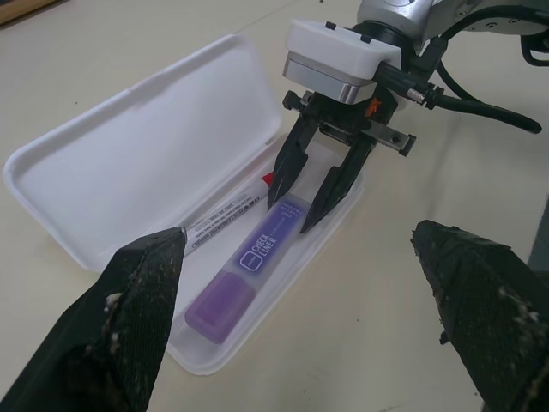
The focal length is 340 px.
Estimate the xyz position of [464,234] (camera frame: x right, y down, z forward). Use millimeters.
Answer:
(47, 7, 85)

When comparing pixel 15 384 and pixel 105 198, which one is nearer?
pixel 15 384

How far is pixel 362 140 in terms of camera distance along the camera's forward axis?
9.10 inches

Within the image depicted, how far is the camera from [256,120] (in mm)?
301

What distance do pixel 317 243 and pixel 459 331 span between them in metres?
0.178

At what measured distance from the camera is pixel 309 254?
25.2 centimetres

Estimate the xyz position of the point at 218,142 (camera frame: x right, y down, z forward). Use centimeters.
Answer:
(-4.8, -5.2, 27.8)

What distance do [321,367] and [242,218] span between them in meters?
0.121

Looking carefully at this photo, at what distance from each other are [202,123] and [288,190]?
8.6cm

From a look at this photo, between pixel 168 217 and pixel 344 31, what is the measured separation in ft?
0.572

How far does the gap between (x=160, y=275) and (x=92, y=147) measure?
17.3 cm

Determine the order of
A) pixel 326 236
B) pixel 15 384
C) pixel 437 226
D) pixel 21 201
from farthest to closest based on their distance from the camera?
pixel 326 236, pixel 21 201, pixel 437 226, pixel 15 384

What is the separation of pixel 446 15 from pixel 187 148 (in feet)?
0.650

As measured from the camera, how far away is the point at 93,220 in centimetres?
22.2

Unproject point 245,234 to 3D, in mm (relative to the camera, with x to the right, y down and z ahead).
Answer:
(-24, 21, 260)

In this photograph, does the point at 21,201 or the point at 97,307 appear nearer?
the point at 97,307

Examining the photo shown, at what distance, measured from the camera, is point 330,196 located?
0.238m

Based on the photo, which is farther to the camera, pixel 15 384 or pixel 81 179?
pixel 81 179

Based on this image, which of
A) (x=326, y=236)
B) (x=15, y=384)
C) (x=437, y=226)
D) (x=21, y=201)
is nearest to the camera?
(x=15, y=384)

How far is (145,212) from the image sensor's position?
245 millimetres

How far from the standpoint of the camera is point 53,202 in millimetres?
206

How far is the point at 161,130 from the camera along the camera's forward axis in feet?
0.802

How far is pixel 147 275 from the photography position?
7.2 cm
